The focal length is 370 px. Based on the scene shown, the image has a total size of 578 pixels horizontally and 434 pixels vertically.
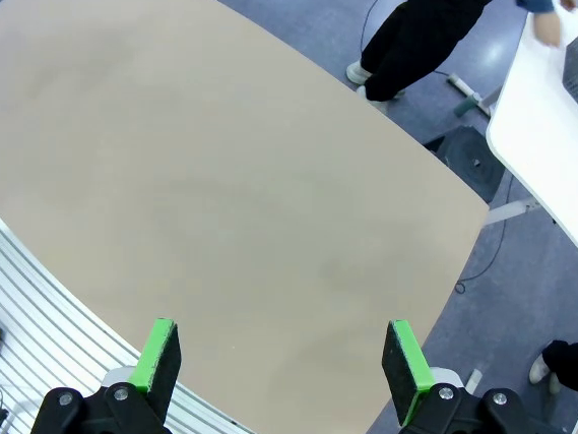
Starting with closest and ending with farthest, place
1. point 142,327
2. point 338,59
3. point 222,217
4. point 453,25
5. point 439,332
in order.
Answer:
point 142,327 < point 222,217 < point 453,25 < point 439,332 < point 338,59

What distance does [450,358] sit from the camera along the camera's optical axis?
1527mm

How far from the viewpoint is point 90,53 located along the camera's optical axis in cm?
59.6

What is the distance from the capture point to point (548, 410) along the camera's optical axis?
5.125ft

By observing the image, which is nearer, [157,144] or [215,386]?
[215,386]

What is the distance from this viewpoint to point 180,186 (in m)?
0.577

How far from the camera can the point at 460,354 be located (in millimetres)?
1539

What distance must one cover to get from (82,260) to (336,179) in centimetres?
44.5

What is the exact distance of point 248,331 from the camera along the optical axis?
0.548m

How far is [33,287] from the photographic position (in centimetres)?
60.6

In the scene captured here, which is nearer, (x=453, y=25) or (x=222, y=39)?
(x=222, y=39)

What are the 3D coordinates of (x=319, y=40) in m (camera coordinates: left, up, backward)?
(-0.160, 0.918, -1.765)

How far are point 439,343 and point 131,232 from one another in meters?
1.471

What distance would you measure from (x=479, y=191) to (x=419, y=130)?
0.618 metres

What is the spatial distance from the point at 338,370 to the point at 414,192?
13.67 inches

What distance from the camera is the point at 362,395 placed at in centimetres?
56.0

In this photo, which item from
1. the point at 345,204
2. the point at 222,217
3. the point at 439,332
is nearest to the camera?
the point at 222,217

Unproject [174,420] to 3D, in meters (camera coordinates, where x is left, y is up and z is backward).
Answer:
(0.219, -0.389, -0.610)

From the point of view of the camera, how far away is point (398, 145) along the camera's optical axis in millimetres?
677

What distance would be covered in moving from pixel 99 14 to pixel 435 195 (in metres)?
0.778

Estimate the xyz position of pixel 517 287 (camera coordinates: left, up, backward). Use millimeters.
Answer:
(-1219, -370, -1682)

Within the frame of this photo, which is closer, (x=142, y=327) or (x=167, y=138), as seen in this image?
(x=142, y=327)

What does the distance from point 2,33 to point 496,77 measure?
97.88 inches
